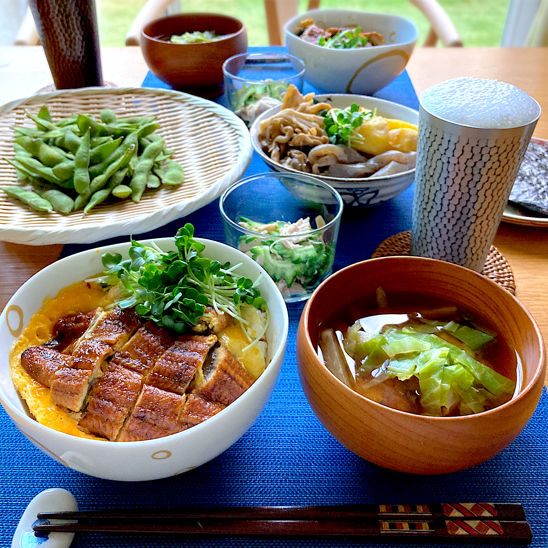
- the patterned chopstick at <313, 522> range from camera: 37 centimetres
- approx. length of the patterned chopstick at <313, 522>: 24 centimetres
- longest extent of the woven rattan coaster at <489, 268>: 9 centimetres
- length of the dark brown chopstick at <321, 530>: 24 centimetres
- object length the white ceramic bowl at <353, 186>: 12 centimetres
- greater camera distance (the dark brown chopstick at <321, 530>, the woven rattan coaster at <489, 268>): The woven rattan coaster
